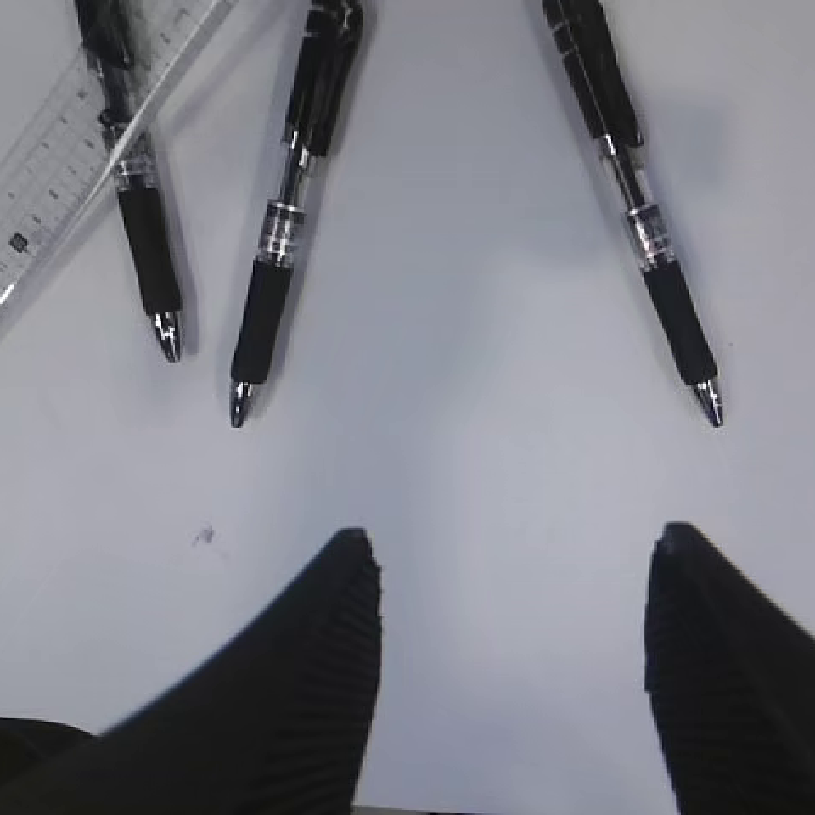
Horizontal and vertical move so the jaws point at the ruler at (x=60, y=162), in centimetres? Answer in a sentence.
The sideways and vertical offset from the gripper's axis to the ruler at (x=60, y=162) is 13.3cm to the left and 2.6cm up.
